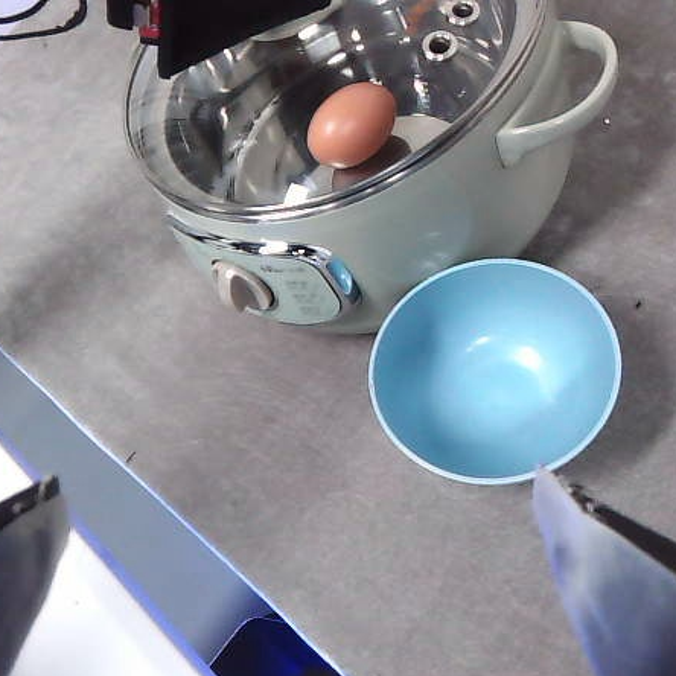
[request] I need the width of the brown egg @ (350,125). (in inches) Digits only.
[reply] 2.3
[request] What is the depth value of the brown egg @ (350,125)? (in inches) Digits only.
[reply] 15.9
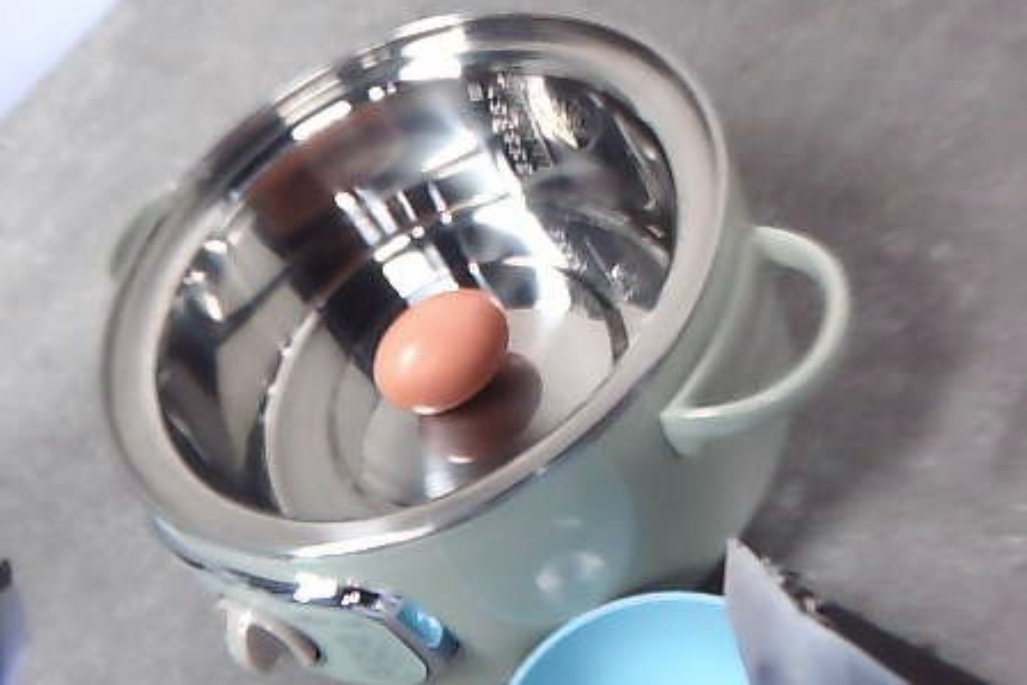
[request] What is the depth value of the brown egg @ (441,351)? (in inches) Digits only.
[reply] 15.3
